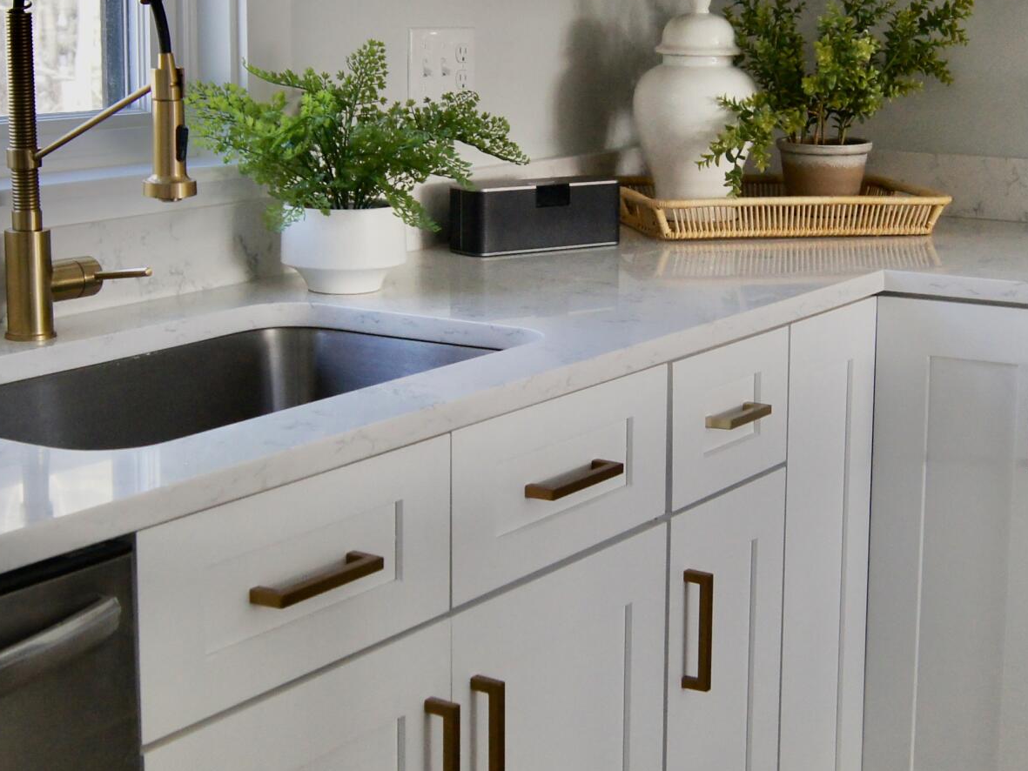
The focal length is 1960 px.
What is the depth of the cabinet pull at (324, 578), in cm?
165.4
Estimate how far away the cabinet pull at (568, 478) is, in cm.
201.3
